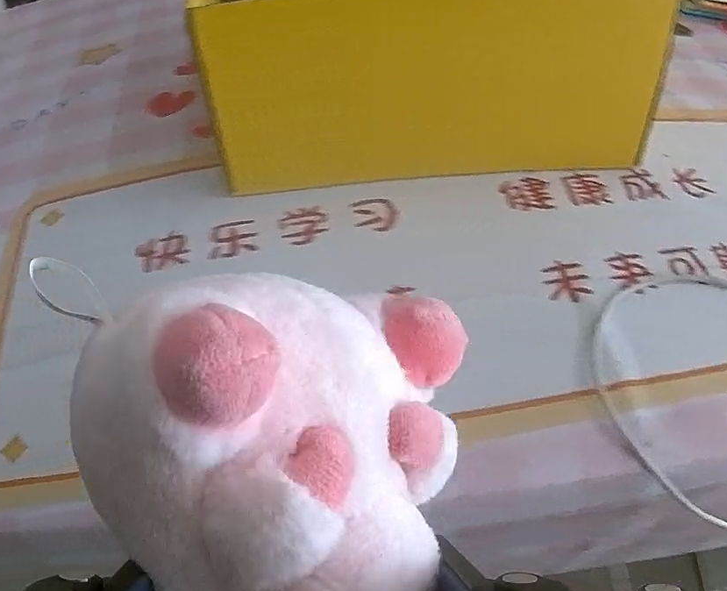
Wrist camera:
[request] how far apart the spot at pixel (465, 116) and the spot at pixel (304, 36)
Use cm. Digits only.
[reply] 9.4
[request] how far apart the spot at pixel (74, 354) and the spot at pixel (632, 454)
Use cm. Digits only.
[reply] 25.9
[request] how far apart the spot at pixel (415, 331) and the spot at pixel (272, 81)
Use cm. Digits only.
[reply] 22.8
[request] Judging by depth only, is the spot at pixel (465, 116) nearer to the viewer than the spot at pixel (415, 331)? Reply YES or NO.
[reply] NO
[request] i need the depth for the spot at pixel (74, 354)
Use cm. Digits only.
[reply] 29.4
